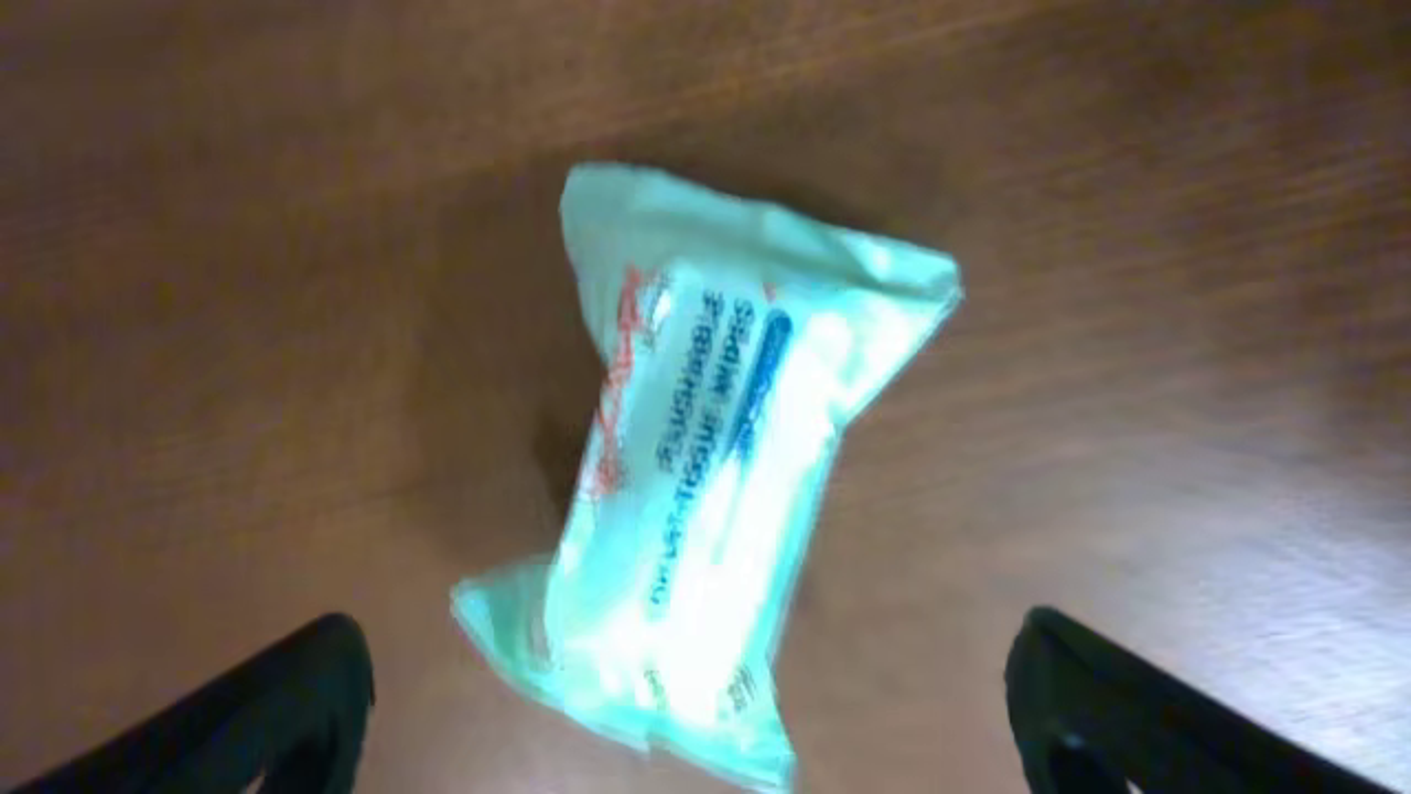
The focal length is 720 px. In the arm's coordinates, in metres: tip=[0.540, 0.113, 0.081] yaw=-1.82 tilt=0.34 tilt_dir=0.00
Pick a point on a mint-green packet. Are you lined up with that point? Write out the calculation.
Mint-green packet: at (644, 640)
Going straight down, the gripper lands at: (723, 548)
Gap right in the picture ≈ -0.015 m
Gap up in the picture ≈ -0.019 m
Picture right, in the arm's axes = (cos(yaw), sin(yaw)) = (cos(-1.82), sin(-1.82)) = (-0.247, -0.969)
Picture up, in the arm's axes = (-sin(yaw), cos(yaw)) = (0.969, -0.247)
Move = gap right × picture right + gap up × picture up = -0.015 × (-0.247, -0.969) + (-0.019) × (0.969, -0.247) = (-0.015, 0.019) m
Goal = tip + move = (0.540, 0.113) + (-0.015, 0.019) = (0.525, 0.132) m
Distance to move = √((-0.015)² + 0.019²) = 0.024 m
Lined up (within 0.02 m)? 0.024 ≥ 0.02, so no
